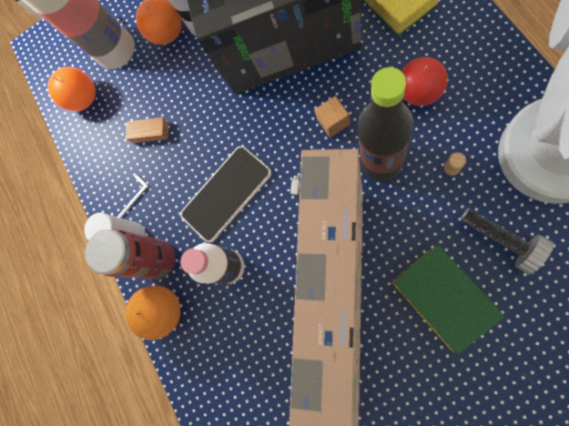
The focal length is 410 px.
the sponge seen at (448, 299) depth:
50.1 cm.
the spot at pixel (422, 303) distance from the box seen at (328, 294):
18.9 cm.
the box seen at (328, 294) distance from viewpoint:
37.6 cm.
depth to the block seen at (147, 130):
65.7 cm.
